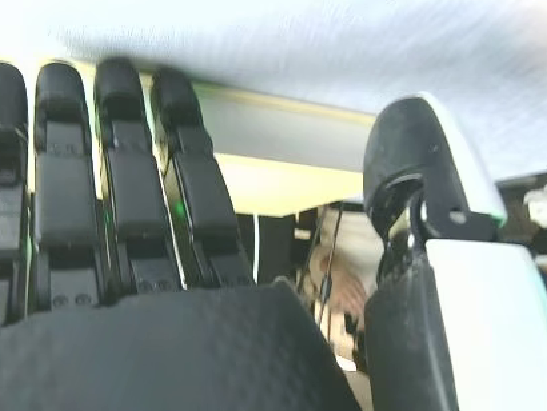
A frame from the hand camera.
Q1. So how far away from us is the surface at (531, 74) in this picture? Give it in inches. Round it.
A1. 7 in or so.

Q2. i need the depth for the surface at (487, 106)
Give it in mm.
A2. About 200 mm.

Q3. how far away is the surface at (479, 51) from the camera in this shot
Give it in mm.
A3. I'd estimate 151 mm.

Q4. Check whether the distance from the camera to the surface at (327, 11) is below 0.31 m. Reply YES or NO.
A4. YES

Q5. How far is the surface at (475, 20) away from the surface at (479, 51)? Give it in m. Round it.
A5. About 0.02 m apart.

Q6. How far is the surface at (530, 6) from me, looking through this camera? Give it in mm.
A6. Somewhere near 124 mm.

